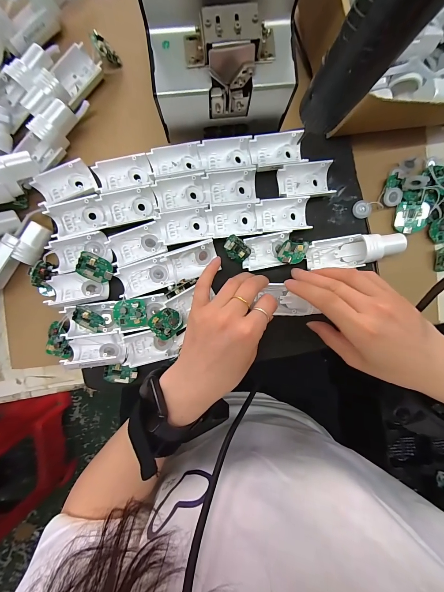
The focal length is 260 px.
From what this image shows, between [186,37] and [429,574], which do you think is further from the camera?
[186,37]

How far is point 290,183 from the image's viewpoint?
285 millimetres

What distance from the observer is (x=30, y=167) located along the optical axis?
26.0cm

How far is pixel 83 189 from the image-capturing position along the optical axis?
0.268 metres

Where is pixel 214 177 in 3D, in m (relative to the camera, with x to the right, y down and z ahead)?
(-0.008, -0.129, 0.279)

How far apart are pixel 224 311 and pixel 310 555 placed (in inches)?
7.34

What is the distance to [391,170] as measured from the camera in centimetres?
30.1

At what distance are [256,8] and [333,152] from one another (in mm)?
148

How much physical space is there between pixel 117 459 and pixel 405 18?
39.9 cm

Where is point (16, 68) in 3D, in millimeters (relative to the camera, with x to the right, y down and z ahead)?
(-204, -226, 253)

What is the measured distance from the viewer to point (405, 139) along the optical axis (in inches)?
11.91

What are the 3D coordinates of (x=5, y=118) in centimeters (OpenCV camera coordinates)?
(-21.9, -18.1, 26.0)

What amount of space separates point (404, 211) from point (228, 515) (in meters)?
0.349

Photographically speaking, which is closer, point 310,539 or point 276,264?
point 310,539

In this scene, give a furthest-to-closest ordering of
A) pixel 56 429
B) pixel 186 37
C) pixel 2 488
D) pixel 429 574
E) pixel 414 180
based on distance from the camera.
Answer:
pixel 2 488 > pixel 56 429 > pixel 414 180 > pixel 186 37 > pixel 429 574

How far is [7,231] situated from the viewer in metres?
0.267

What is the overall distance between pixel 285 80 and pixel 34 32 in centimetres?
27.1

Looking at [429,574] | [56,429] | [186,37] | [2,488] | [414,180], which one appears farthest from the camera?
[2,488]

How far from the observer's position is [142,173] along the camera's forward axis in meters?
0.281

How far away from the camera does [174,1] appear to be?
0.688 feet

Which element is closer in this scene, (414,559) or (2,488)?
(414,559)

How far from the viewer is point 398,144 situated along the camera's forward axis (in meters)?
0.302

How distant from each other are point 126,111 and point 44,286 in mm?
234
